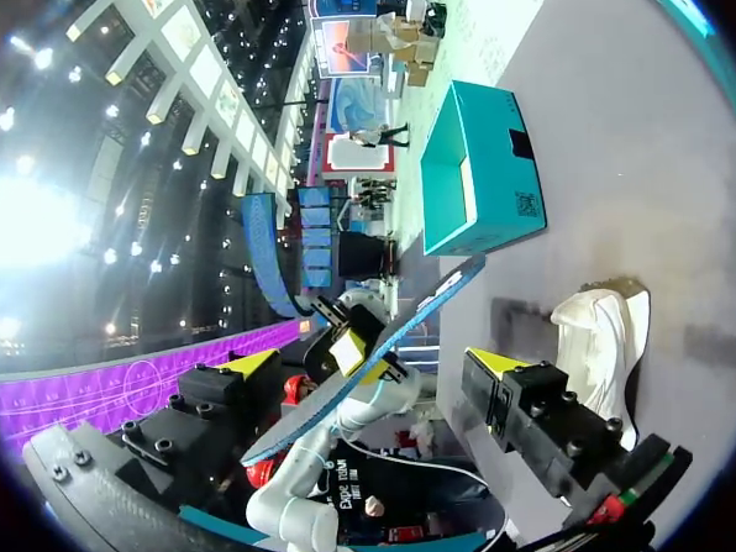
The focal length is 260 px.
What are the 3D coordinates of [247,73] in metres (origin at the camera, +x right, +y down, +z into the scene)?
(-3.937, -6.402, 5.861)

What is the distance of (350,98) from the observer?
6.809 meters

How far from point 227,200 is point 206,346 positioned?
14.197 feet

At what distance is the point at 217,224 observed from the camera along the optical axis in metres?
6.590

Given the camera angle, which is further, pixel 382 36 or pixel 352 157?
pixel 352 157

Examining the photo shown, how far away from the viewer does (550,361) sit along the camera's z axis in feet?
1.120

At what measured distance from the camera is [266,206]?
7454mm

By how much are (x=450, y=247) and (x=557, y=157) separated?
1.050ft

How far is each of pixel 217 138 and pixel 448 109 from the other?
25.329 ft

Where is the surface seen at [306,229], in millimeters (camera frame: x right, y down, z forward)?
(-1935, -1471, 8032)

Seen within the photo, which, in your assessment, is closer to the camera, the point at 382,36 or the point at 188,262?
the point at 382,36

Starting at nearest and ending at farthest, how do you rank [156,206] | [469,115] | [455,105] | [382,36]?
[469,115], [455,105], [382,36], [156,206]

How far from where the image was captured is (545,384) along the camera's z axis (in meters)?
0.066

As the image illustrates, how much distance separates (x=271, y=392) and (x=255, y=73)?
988.6 centimetres

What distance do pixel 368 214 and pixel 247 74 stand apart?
6.321m

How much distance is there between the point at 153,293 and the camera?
180.36 inches

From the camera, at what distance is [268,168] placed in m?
7.798

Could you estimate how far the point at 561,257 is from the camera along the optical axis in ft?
1.076

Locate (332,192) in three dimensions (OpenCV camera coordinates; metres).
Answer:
(-1.133, -2.671, 8.014)

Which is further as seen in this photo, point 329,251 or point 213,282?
point 329,251

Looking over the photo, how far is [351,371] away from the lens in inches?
7.33

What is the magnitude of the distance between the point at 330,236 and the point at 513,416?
26.947ft

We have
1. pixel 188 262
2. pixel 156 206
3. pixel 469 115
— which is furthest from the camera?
pixel 188 262
